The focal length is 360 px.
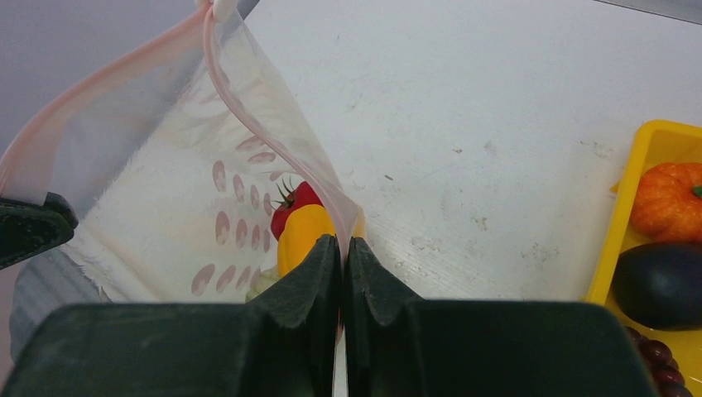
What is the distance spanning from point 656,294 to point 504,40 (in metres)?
0.360

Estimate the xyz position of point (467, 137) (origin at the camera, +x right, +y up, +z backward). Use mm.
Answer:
(150, 76, -454)

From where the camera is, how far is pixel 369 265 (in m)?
0.105

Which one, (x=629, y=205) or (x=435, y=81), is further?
(x=435, y=81)

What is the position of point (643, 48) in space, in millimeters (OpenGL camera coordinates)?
(364, 185, -438)

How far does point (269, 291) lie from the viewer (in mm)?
87

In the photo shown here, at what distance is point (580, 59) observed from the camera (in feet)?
1.486

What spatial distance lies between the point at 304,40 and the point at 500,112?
12.95 inches

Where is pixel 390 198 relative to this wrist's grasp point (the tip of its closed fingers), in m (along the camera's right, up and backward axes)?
(0.056, 0.018, -0.302)

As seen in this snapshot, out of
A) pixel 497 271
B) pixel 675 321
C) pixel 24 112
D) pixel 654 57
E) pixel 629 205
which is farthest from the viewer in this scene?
pixel 24 112

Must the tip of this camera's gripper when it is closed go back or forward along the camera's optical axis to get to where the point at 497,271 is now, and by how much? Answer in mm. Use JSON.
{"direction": "forward", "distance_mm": 241}

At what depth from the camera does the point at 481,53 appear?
49.3 cm

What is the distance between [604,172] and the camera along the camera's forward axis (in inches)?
15.68

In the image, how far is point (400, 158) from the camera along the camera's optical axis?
467 mm

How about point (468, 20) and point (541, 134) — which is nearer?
point (541, 134)

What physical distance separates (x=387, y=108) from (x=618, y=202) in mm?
289

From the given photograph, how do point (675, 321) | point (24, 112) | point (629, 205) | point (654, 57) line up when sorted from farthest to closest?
1. point (24, 112)
2. point (654, 57)
3. point (629, 205)
4. point (675, 321)

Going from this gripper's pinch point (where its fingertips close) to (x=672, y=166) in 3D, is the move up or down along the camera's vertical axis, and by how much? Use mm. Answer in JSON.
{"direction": "up", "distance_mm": 48}

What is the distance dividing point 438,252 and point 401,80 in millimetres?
251

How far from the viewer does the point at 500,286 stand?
384 millimetres

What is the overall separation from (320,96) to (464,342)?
53.2 cm

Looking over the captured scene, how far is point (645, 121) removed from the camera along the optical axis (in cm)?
40.7

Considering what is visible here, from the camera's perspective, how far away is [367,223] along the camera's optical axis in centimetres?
44.6

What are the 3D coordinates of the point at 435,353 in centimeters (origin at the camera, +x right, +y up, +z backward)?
(0.8, -1.5, -3.4)

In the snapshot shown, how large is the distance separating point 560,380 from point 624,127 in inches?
19.46

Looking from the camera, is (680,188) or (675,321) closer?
(675,321)

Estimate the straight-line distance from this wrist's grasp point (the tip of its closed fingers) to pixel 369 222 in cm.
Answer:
29.9
